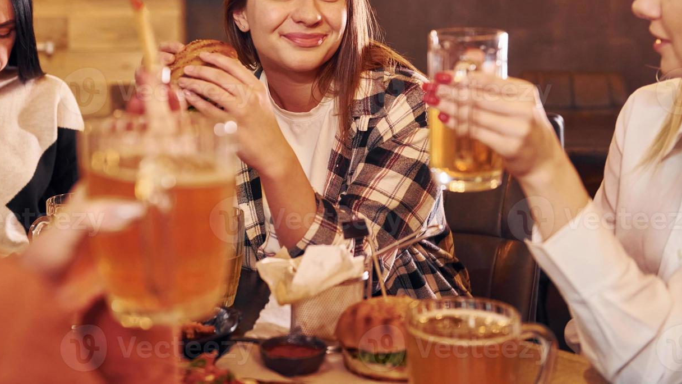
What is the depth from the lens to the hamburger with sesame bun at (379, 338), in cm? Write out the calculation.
Opposite edges: (379, 296), (379, 380)
Actual span parallel to the image plane ≈ 10.0 cm
Span in pixels = 380 - 296 = 84 px
Focal length ≈ 760 px
Depth = focal length · actual span / span in pixels = 760 · 10.0 / 84 = 90.5 cm
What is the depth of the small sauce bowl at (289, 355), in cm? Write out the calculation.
Opposite edges: (259, 352), (327, 352)
Actual span parallel to the image plane ≈ 8.2 cm
Span in pixels = 327 - 259 = 68 px
Depth = focal length · actual span / span in pixels = 760 · 8.2 / 68 = 91.6 cm
